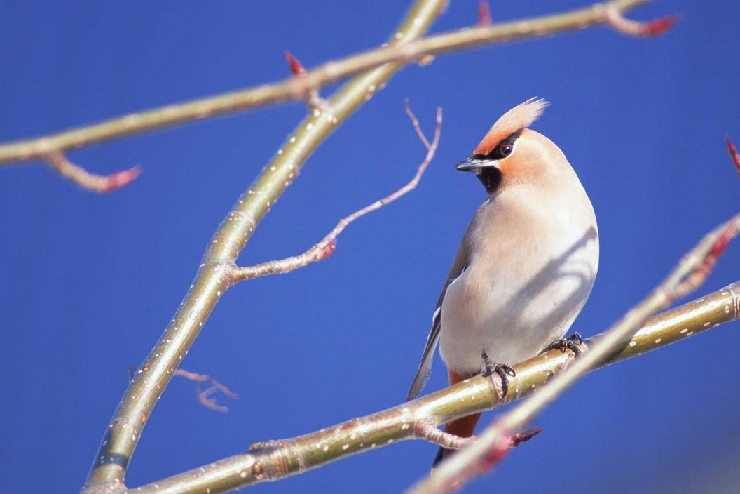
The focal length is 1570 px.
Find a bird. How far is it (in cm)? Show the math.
Location: (515, 259)
Opposite edges: (434, 464), (546, 104)
Span in the image = sqrt((546 - 434)^2 + (464 - 104)^2) = 377 px
Real span: about 17.5 cm
Distance = focal length * real span / span in the image = 1570 * 17.5 / 377 = 72.9 cm
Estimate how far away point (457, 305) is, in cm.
73.8
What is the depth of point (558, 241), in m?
0.712
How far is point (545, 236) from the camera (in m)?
0.714
